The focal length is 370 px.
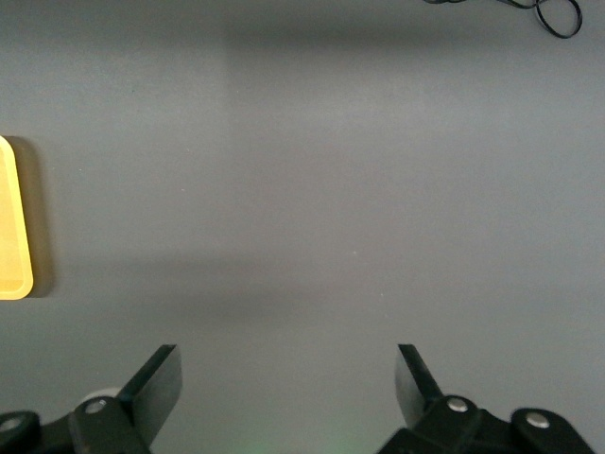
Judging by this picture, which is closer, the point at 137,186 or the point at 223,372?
the point at 137,186

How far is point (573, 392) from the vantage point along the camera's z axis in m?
0.648

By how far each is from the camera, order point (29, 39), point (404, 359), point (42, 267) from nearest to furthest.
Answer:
point (404, 359)
point (29, 39)
point (42, 267)

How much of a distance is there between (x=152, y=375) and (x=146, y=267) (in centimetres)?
52.5

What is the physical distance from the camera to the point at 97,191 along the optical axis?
22.81 inches

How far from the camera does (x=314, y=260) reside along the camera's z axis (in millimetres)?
600

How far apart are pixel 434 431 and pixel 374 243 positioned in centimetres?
51.0

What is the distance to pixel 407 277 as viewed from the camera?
0.605m

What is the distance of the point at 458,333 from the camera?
62.6 centimetres

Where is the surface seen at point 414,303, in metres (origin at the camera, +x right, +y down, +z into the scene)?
(0.184, 0.126, 0.615)

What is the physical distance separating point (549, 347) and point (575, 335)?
0.154ft

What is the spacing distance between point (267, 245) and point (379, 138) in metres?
0.244

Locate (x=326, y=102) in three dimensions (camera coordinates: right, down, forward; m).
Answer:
(0.033, -0.189, 0.549)

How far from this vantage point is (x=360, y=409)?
657mm

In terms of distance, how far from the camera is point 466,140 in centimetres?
55.9

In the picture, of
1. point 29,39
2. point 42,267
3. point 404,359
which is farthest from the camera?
point 42,267

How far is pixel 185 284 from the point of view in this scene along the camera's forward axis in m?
0.610

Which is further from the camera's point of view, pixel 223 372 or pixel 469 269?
pixel 223 372

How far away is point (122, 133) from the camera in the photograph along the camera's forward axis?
560 millimetres

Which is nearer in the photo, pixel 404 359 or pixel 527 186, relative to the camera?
pixel 404 359

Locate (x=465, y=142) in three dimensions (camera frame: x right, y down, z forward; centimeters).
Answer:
(24.7, -13.2, 56.0)

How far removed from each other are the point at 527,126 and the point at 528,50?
0.108 meters

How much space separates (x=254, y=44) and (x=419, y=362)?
1.722 feet
